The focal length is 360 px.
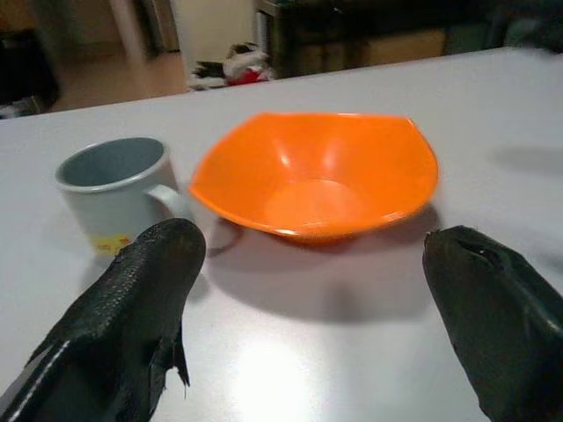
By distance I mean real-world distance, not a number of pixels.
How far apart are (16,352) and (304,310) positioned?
18.3cm

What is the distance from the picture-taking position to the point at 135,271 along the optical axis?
2.70 inches

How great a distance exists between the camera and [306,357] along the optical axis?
208mm

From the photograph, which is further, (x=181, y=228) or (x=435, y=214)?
(x=435, y=214)

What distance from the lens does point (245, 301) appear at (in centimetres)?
24.4

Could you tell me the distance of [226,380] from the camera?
0.658 ft

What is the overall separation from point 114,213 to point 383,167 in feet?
0.716

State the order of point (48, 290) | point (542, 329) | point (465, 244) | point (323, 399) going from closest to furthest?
point (542, 329), point (465, 244), point (323, 399), point (48, 290)

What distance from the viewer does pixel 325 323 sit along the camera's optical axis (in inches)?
8.89

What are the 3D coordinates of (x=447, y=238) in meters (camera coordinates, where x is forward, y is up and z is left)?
(0.090, -0.007, -0.040)

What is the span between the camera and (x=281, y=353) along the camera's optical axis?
21.2 cm

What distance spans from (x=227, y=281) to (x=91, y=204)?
105 millimetres

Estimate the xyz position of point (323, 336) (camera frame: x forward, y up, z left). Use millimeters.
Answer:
(219, -76, -23)

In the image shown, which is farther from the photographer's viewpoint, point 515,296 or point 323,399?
point 323,399

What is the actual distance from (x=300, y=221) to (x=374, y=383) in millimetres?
145

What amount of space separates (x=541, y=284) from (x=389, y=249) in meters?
0.211

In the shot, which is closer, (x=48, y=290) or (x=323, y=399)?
(x=323, y=399)

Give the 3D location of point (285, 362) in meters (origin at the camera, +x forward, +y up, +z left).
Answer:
(0.207, -0.087, 0.000)

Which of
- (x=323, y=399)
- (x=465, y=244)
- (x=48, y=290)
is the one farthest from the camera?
(x=48, y=290)

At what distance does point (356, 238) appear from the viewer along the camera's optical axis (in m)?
0.286

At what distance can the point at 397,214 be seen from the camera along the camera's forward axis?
216 mm

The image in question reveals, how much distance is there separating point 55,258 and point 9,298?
4.2 centimetres

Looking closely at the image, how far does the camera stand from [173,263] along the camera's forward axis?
8.0 centimetres
